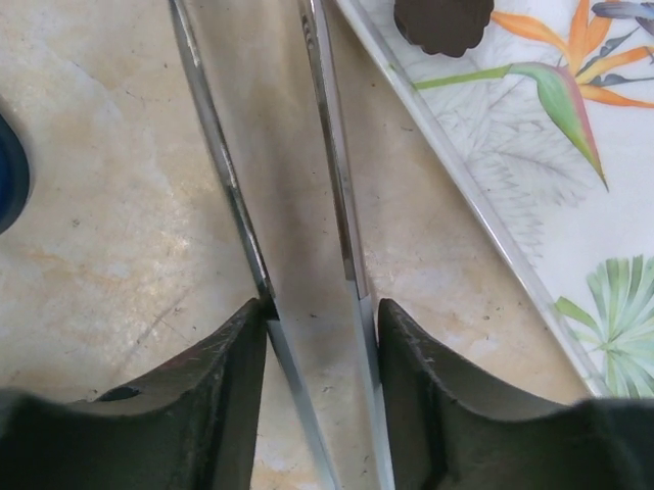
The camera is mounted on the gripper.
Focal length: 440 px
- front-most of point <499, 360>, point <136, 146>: point <136, 146>
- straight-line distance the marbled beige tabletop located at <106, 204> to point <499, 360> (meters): 0.152
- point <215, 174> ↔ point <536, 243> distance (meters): 0.115
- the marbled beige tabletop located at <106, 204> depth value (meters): 0.140
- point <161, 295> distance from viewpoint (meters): 0.148
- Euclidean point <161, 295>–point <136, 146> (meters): 0.049
